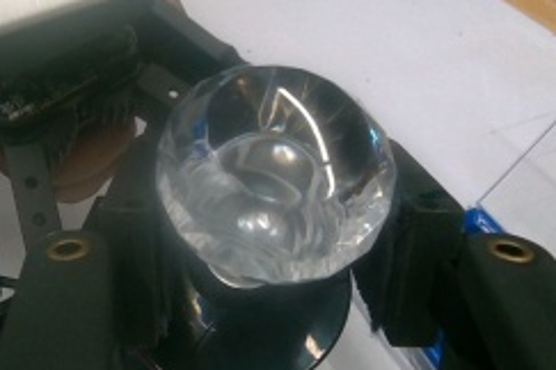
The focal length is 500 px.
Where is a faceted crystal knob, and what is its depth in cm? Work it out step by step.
Location: (275, 165)
Opposite edges: (189, 93), (356, 259)
Apparent size = sqrt((356 - 189)^2 + (259 - 93)^2) = 235 px
Physical size ≈ 4.2 cm
Depth = focal length * physical size / apparent size = 500 * 4.2 / 235 = 8.9 cm
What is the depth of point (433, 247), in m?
0.08
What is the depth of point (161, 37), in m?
0.15
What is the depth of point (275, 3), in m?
0.46
